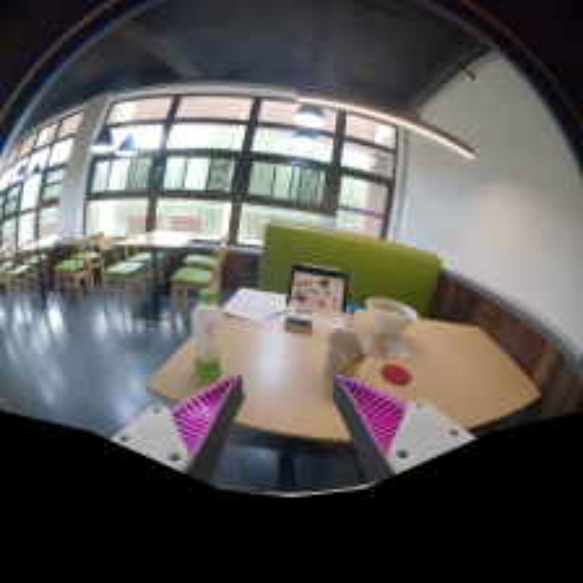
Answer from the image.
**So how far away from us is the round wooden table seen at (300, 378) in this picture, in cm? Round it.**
51 centimeters

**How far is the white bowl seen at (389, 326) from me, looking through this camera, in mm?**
732 millimeters

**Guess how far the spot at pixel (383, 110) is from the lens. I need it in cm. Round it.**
93 centimeters

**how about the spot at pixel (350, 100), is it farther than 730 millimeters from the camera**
yes

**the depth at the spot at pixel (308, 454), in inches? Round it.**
40 inches

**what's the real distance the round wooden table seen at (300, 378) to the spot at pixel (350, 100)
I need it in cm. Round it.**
143 centimeters

